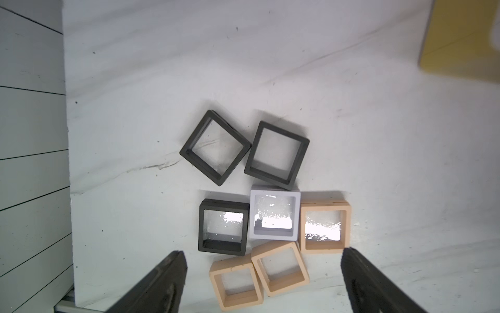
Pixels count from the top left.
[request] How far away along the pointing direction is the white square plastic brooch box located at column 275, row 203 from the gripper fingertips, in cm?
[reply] approximately 13.8 cm
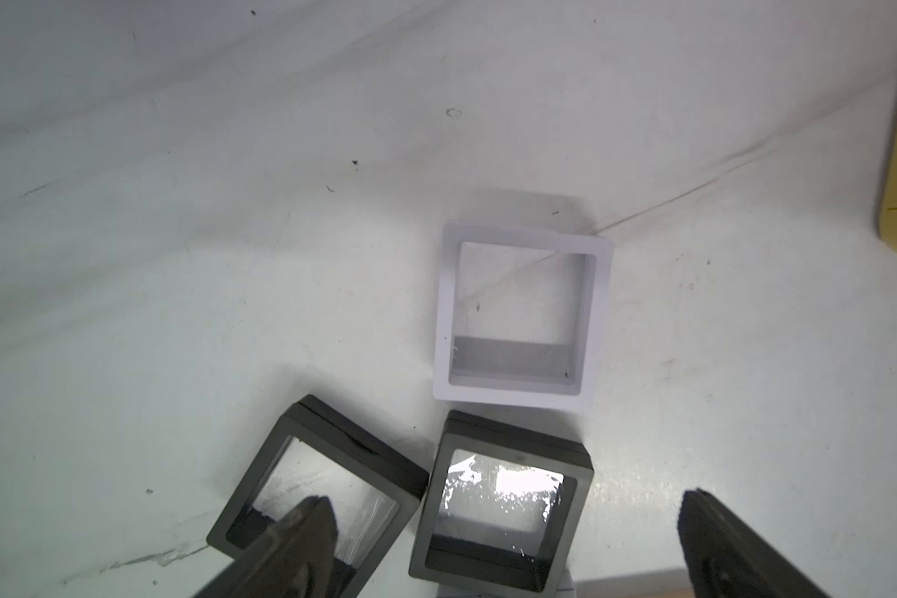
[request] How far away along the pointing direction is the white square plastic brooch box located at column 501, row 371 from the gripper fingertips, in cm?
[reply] approximately 7.6 cm
